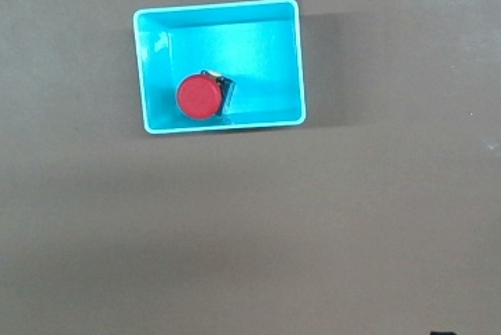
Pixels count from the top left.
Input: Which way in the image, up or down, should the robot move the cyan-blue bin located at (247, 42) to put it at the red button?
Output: Down
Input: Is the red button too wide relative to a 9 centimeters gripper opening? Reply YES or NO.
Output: NO
